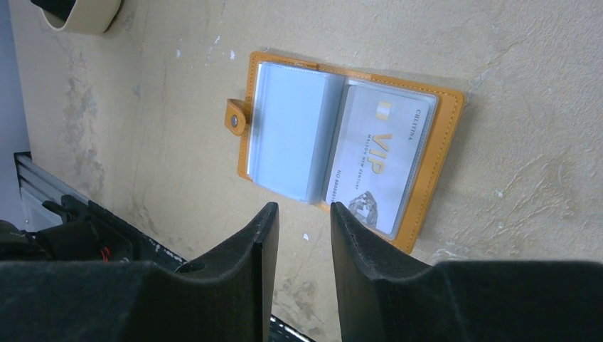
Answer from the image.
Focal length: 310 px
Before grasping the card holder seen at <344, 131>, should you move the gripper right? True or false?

True

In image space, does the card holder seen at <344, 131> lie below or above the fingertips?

Above

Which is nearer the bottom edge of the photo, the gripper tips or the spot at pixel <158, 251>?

The spot at pixel <158, 251>

